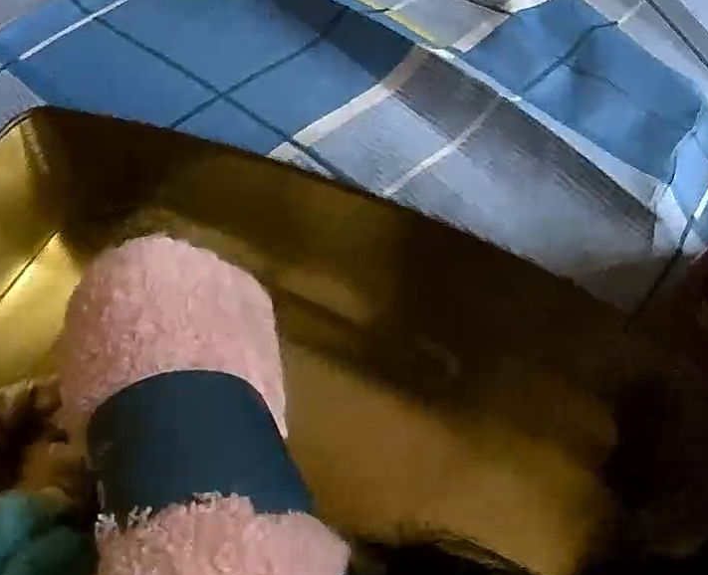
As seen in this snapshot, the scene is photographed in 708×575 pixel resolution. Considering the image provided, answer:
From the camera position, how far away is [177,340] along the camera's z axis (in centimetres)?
11.0

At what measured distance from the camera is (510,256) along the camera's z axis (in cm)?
14.4

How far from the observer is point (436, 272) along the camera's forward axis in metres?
0.157

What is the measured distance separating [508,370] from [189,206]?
0.339 ft

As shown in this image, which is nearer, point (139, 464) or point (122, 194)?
point (139, 464)

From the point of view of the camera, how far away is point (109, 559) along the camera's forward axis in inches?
3.20

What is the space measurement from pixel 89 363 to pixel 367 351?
8.9cm

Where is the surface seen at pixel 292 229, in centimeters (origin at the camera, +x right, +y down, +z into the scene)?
(-1.6, -1.6, 16.7)

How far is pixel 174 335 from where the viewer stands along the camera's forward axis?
0.111 metres

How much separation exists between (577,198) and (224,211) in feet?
0.436

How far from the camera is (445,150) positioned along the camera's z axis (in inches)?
9.02

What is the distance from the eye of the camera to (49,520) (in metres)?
0.108

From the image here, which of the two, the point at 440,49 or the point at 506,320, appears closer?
the point at 506,320

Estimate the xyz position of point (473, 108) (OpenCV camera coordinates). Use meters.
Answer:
(0.051, -0.073, 0.242)

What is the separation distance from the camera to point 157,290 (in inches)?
4.60

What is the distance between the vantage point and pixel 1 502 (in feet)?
0.348

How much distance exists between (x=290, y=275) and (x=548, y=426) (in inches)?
3.47

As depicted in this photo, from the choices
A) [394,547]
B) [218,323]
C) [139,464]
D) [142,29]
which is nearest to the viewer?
[139,464]

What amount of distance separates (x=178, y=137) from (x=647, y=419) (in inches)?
5.85

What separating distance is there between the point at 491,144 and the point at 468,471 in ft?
0.420

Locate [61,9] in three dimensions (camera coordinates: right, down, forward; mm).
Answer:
(-135, -147, 260)

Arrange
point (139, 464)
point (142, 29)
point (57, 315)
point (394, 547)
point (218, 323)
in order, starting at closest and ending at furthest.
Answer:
point (139, 464) → point (218, 323) → point (394, 547) → point (57, 315) → point (142, 29)

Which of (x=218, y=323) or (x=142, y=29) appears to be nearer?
(x=218, y=323)
